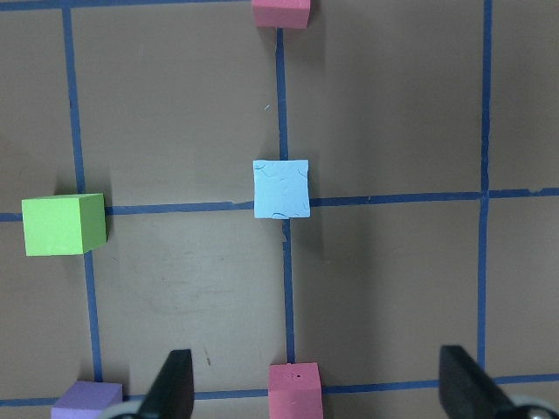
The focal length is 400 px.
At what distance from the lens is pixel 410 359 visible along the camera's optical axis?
0.504m

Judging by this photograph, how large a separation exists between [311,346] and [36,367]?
340 millimetres

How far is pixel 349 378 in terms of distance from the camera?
1.657 ft

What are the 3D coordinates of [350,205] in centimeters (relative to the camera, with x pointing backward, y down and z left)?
(-48.2, -0.7, -8.2)

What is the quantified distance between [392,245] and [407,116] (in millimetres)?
153

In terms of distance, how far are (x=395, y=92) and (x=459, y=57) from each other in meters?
0.084

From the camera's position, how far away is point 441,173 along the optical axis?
479 millimetres

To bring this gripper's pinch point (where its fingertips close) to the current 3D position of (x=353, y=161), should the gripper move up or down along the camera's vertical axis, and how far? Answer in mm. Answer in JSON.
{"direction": "up", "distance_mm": 116}

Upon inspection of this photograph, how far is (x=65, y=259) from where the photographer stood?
0.483 metres

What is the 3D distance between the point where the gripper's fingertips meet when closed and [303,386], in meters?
0.330

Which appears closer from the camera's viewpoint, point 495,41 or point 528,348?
point 495,41

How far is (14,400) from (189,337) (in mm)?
235

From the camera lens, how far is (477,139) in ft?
1.562

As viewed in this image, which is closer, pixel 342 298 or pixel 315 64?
pixel 315 64

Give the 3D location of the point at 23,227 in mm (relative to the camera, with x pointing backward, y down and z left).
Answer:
(-478, 19, 306)

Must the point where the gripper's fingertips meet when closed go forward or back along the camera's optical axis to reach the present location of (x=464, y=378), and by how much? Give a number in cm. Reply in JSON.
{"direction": "back", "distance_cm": 3.6}

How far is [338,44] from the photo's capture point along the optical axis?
46.2 centimetres

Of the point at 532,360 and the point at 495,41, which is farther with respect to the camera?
the point at 532,360

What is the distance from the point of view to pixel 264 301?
493mm

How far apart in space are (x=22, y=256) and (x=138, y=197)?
15.7 centimetres

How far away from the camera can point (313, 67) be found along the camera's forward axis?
464 mm

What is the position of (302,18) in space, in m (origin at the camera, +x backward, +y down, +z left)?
(-0.432, -0.205, -0.022)

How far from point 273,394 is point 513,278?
0.319m

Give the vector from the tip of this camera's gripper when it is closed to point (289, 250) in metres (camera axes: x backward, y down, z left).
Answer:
(-0.326, -0.011, 0.003)

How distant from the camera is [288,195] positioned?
419 millimetres
